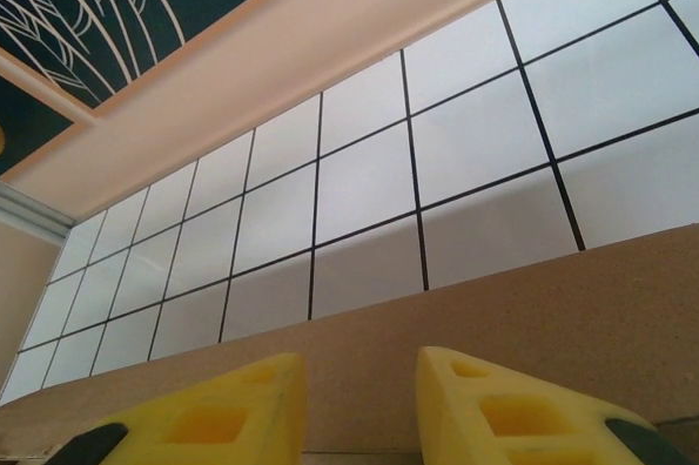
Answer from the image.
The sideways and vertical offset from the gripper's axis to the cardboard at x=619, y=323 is 5 centimetres right and 2 centimetres up.
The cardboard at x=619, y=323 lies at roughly 8 centimetres from the camera.
